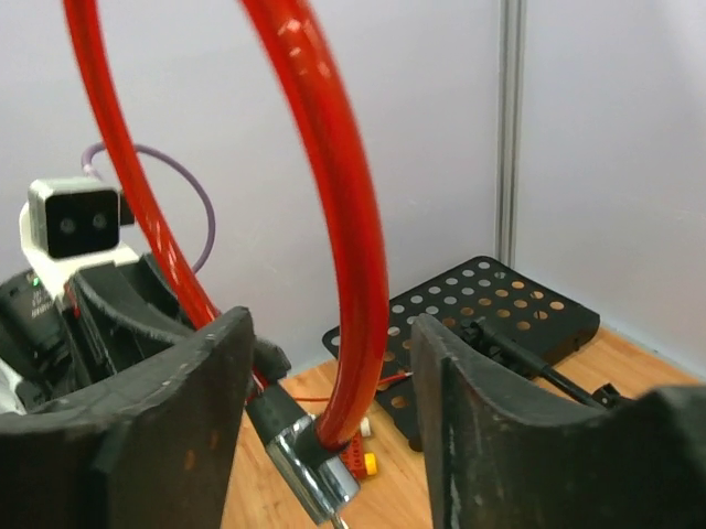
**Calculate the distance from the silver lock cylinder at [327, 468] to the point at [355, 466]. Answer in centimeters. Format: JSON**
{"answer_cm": 45.7}

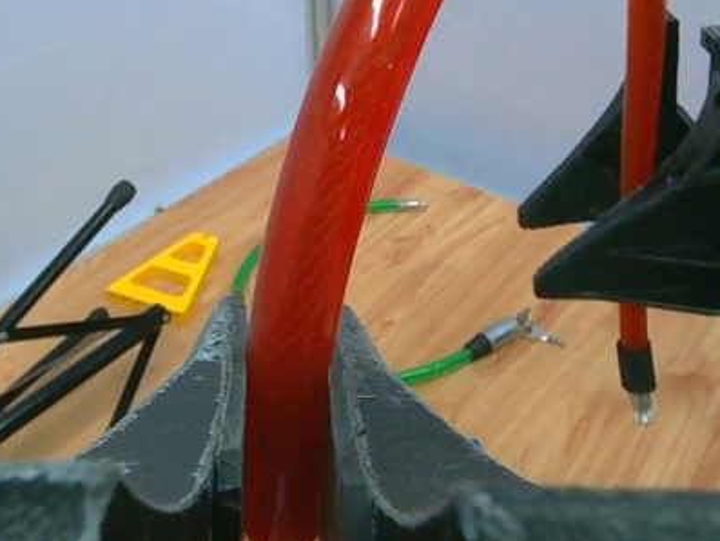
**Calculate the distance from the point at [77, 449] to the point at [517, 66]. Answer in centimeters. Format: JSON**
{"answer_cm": 63.2}

